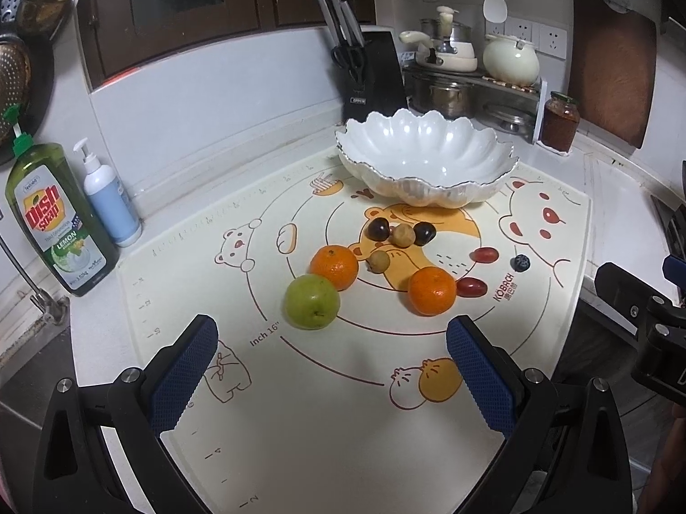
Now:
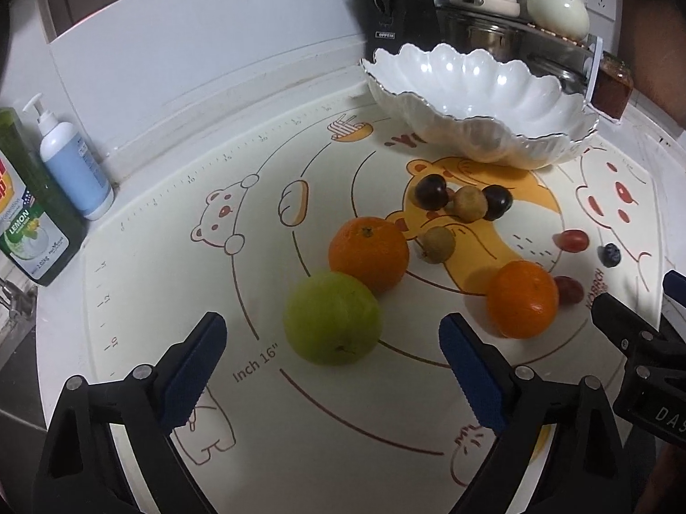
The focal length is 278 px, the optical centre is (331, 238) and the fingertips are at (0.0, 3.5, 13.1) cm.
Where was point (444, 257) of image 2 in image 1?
[382, 269]
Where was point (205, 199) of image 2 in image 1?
[222, 235]
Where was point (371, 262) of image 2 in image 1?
[334, 270]
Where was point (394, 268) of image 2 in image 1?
[347, 273]
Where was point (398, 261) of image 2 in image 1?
[351, 270]
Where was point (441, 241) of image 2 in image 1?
[380, 259]
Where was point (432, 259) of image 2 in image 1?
[375, 271]
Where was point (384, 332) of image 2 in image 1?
[340, 310]
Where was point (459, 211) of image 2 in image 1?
[395, 241]
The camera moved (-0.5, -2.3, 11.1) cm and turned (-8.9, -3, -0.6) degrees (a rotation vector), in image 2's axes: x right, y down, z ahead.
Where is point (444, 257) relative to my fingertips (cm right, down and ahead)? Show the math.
In image 1: (382, 269)
Lens distortion: too large to triangulate
Depth ≈ 16.8 cm
Right of the camera ≈ 7.2 cm
Down from the camera ≈ 1.2 cm
Offset = (right, down, depth) - fingertips = (7.2, 1.2, 16.8) - (0.0, 3.5, 13.1) = (7.2, -2.3, 3.7) cm
Between the fingers? no
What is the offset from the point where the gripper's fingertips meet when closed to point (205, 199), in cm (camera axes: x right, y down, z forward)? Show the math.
In image 1: (222, 235)
Lens distortion: too large to triangulate
Depth ≈ 25.1 cm
Right of the camera ≈ -12.4 cm
Down from the camera ≈ -3.8 cm
Offset = (right, down, depth) - fingertips = (-12.4, -3.8, 25.1) - (0.0, 3.5, 13.1) = (-12.4, -7.3, 12.0) cm
Between the fingers? no
